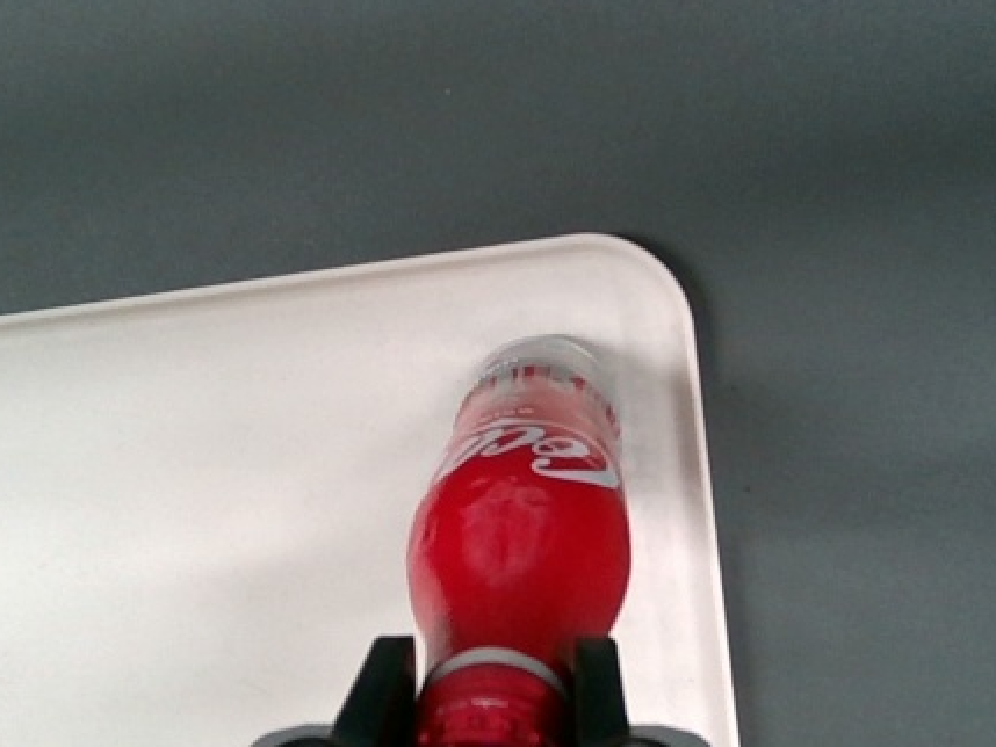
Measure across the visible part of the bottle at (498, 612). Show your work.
True size ~ 4.0 cm
Edges: (415, 610), (616, 615)
Size in pixels = sqrt((616 - 415)**2 + (615 - 610)**2) = 201 px
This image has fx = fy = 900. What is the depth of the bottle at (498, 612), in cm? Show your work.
Distance = focal length * true size / size in pixels = 900 * 4.0 / 201 = 17.9 cm
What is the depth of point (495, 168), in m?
0.297
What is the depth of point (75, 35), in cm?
30.4
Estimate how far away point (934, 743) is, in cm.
31.5
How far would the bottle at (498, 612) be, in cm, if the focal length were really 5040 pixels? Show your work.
Distance = focal length * true size / size in pixels = 5040 * 4.0 / 201 = 100.3 cm
